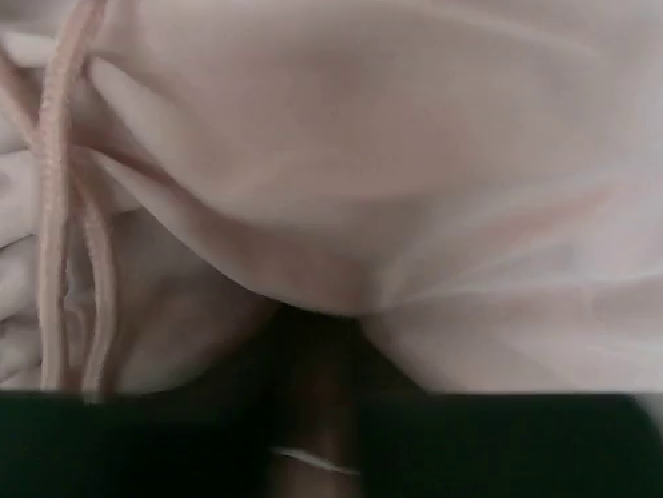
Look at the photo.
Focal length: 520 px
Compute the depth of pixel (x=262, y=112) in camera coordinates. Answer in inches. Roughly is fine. 4 in
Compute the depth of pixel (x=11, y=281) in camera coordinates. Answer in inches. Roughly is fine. 5 in
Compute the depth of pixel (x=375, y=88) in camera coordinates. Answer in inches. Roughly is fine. 4 in
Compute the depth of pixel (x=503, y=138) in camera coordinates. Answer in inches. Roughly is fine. 5 in
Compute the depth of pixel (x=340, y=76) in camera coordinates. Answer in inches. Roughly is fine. 4 in
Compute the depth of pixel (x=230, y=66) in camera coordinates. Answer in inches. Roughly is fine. 4 in
